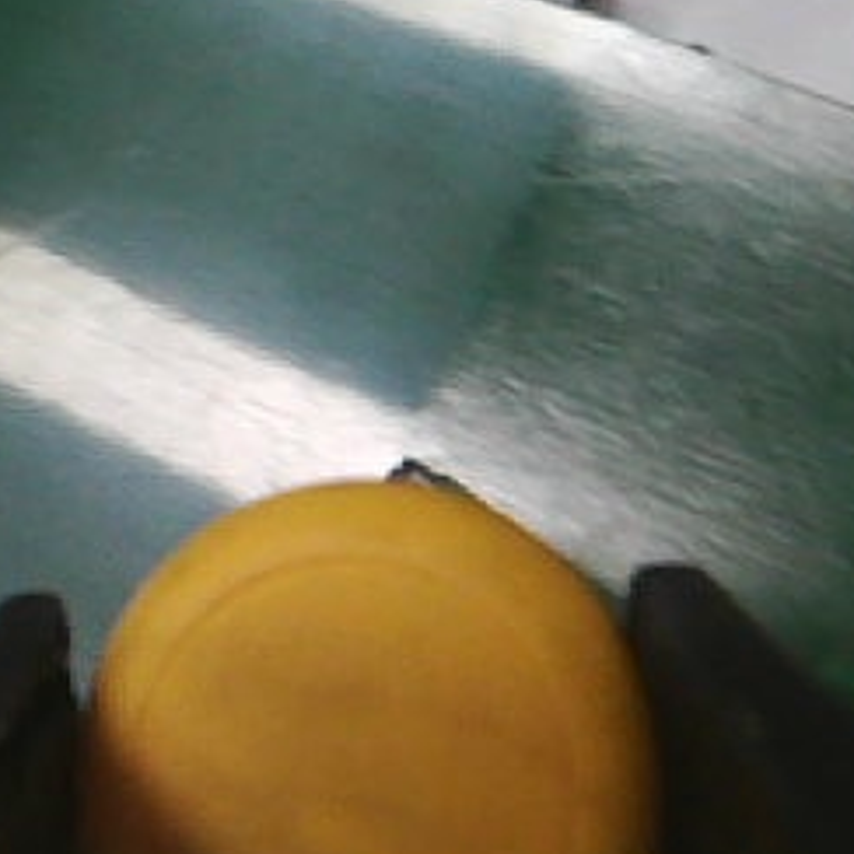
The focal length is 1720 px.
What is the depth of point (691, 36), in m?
0.320
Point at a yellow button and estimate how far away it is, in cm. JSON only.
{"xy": [372, 771], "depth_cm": 10.0}
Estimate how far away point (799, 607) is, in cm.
22.9
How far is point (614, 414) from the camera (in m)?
0.239
